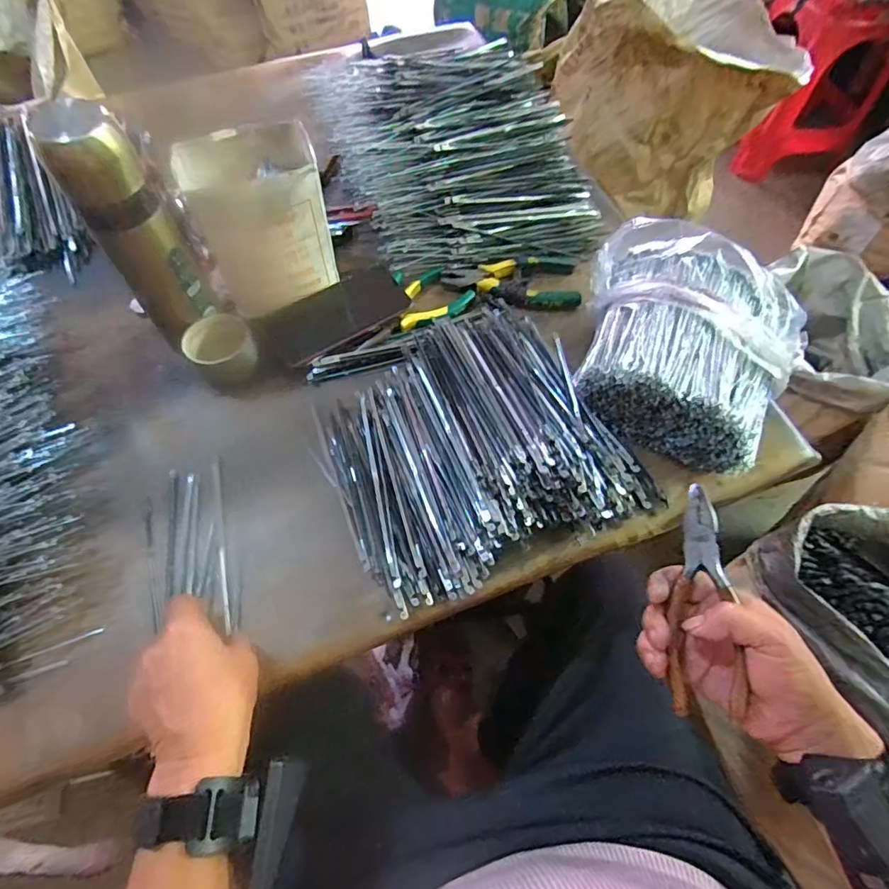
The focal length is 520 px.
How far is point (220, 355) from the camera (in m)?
0.499
